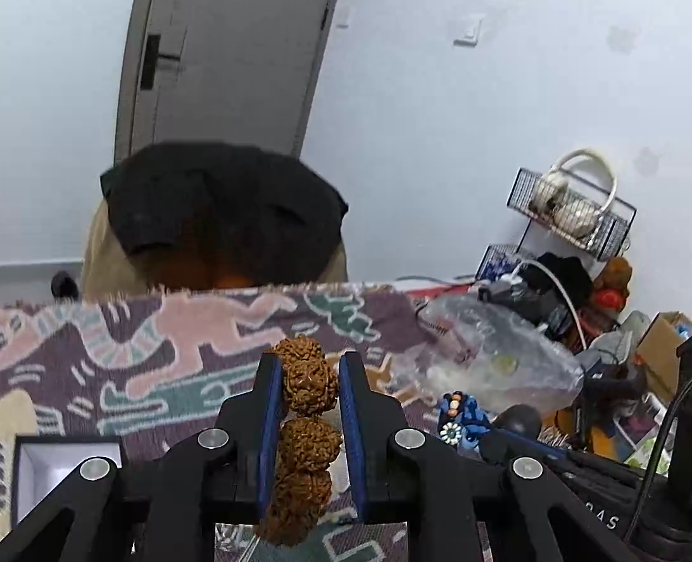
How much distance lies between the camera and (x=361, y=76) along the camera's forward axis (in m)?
1.400

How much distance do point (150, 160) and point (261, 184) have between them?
222 mm

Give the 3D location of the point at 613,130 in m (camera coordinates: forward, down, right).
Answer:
(0.684, -0.326, 0.619)

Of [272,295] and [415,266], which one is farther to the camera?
[415,266]

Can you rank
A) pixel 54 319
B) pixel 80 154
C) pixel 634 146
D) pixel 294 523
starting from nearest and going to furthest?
pixel 294 523, pixel 54 319, pixel 634 146, pixel 80 154

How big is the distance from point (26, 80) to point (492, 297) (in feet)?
5.522

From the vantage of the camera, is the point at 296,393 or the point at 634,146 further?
the point at 634,146

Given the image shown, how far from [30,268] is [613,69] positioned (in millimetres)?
2252

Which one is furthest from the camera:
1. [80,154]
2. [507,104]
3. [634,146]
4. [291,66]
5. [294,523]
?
[291,66]

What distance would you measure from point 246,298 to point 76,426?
0.998ft

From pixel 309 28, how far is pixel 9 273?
182.0 centimetres

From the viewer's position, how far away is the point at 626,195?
0.687m

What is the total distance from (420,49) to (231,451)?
1360 millimetres

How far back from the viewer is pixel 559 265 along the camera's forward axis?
2.480 ft

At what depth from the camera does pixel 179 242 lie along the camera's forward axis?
0.622m

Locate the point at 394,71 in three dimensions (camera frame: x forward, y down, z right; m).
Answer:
(1.252, -0.748, 0.188)

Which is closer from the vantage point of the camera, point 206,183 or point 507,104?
point 206,183

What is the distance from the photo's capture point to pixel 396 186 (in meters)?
1.320

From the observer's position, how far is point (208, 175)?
0.668 m

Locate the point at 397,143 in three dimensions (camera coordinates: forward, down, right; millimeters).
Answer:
(1288, -471, 186)

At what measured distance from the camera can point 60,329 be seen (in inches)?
15.74

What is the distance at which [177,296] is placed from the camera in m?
0.500

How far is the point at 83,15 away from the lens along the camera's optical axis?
3.142 feet
